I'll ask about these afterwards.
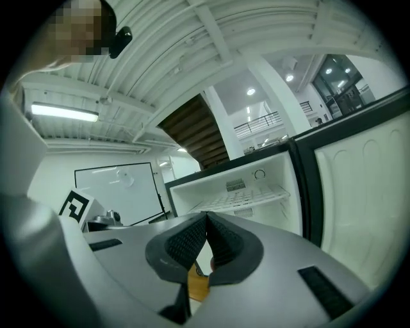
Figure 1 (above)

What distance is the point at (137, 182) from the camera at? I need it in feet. I'd say 4.3 ft.
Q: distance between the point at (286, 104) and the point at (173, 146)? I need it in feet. 11.2 ft or so.
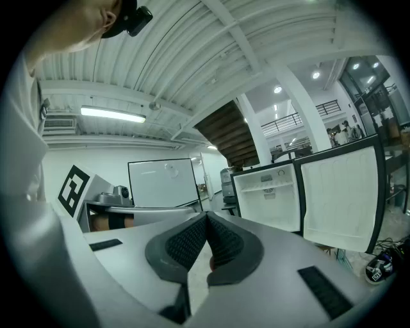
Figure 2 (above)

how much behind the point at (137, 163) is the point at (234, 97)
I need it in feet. Around 1.0 ft deeper.
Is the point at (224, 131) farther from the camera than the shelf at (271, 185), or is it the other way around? The point at (224, 131) is the more distant one.
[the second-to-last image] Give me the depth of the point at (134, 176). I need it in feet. Depth: 4.3 ft.
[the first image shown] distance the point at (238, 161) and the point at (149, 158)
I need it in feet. roughly 12.2 ft
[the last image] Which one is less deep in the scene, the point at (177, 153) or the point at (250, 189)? It looks like the point at (250, 189) is nearer.
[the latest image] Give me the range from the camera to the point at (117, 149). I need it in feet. The depth is 7.7 ft.
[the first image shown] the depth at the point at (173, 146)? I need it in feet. Approximately 11.3 ft.
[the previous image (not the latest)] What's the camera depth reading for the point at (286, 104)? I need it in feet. Somewhere near 2.7 ft.
